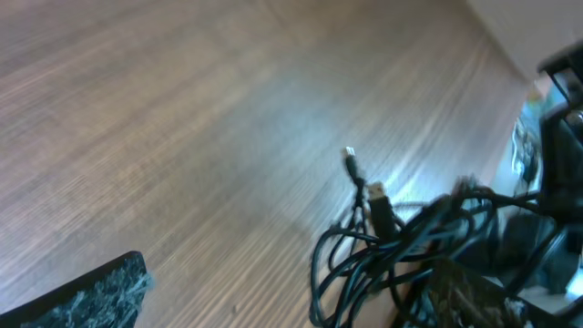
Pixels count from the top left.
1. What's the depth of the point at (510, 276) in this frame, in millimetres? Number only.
331
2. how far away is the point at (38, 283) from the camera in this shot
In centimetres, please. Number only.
25.3
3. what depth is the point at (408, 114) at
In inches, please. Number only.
19.7
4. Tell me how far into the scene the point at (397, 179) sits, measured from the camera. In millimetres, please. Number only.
455
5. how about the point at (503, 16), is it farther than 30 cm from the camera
Yes
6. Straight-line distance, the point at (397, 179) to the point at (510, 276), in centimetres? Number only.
18.2
